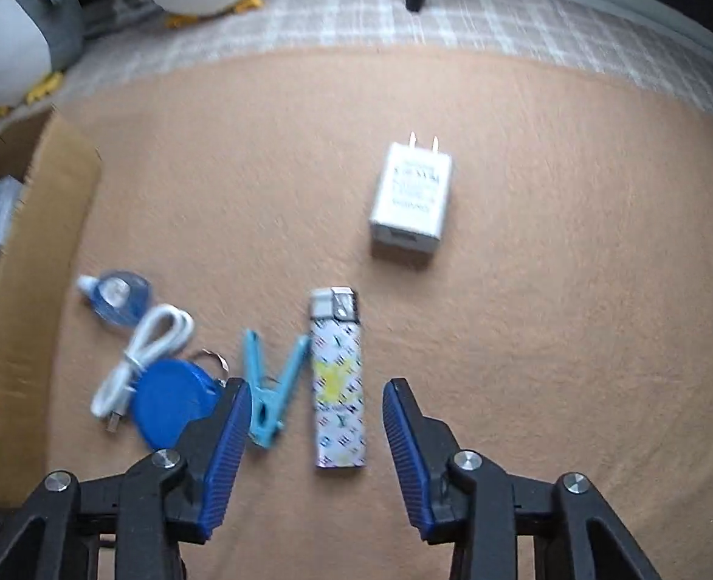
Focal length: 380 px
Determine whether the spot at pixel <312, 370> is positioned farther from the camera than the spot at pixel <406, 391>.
yes
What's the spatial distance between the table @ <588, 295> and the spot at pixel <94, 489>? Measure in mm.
221
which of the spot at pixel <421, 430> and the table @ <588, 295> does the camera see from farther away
table @ <588, 295>
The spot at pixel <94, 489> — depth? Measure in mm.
60
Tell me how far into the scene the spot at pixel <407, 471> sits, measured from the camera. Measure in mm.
84
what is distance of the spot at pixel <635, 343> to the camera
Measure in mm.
166
